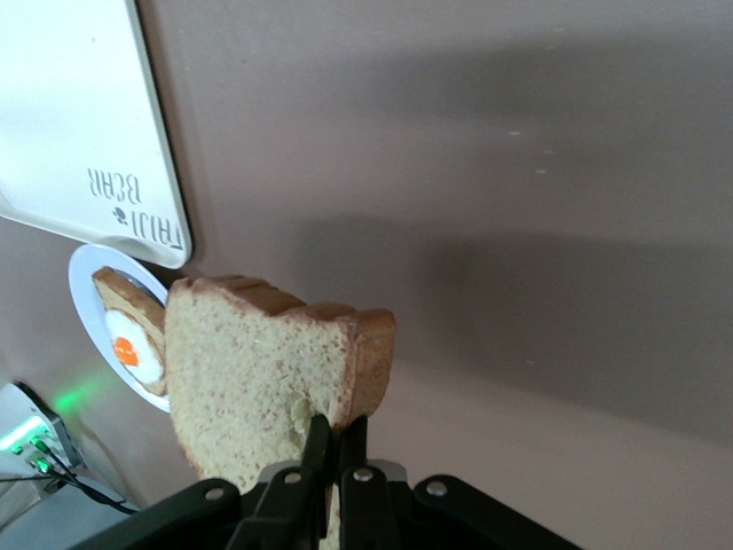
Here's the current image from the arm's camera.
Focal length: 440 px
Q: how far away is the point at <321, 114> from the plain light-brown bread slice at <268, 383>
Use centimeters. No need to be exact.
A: 18 centimeters
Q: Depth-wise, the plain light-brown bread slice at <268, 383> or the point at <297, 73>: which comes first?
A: The plain light-brown bread slice at <268, 383> is the nearer one.
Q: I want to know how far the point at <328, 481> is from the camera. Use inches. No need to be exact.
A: I'd estimate 5 inches.
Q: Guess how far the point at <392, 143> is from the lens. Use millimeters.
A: The camera is 268 millimeters from the point at <392, 143>.
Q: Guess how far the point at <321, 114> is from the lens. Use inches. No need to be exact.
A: Its depth is about 11 inches.
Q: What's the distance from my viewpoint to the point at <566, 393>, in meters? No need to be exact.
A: Maybe 0.28 meters.
